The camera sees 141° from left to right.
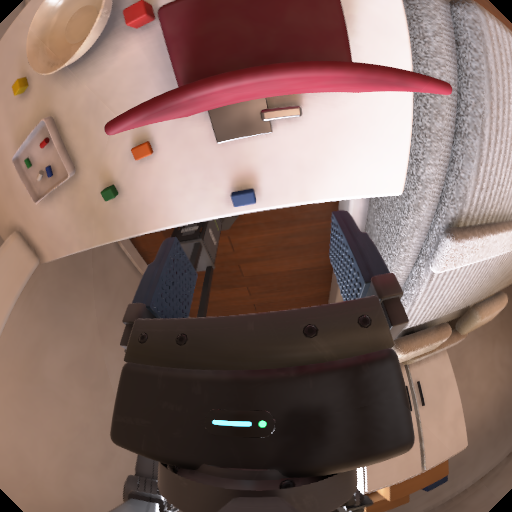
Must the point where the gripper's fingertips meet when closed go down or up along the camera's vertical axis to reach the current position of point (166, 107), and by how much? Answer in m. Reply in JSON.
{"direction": "up", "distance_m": 0.057}

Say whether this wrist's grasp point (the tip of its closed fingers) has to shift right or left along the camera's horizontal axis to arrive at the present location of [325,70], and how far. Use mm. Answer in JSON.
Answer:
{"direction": "right", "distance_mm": 27}

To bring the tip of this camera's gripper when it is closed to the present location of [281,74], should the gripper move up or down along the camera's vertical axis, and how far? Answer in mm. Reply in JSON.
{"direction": "up", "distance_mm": 65}

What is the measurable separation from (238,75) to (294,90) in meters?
0.08

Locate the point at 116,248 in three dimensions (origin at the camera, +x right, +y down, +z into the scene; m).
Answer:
(-0.951, -0.051, 1.201)

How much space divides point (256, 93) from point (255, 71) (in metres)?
0.06

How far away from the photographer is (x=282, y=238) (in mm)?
1368

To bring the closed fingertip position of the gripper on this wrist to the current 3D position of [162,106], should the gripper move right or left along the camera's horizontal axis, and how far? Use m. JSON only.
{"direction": "left", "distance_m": 0.040}

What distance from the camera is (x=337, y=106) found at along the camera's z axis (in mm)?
199

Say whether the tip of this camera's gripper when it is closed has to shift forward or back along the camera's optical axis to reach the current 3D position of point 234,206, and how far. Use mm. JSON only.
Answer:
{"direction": "forward", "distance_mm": 164}

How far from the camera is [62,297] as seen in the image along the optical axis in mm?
716

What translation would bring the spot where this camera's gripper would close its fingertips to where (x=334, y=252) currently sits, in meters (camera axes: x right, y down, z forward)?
(0.048, 0.004, -0.011)

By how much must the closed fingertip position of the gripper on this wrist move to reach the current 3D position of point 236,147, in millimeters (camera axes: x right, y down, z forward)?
(-25, -134, 112)

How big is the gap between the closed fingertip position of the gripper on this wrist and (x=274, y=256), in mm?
1362

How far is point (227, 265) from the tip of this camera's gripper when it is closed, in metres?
1.44

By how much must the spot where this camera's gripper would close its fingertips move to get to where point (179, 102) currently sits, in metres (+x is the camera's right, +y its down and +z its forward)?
(-0.032, -0.058, -0.065)

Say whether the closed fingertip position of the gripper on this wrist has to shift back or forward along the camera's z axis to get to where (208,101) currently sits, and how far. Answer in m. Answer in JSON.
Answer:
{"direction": "back", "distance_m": 0.040}

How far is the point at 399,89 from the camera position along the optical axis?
0.08 metres

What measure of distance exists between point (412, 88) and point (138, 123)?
0.14m

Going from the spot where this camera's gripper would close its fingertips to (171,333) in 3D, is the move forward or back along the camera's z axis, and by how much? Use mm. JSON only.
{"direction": "back", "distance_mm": 64}
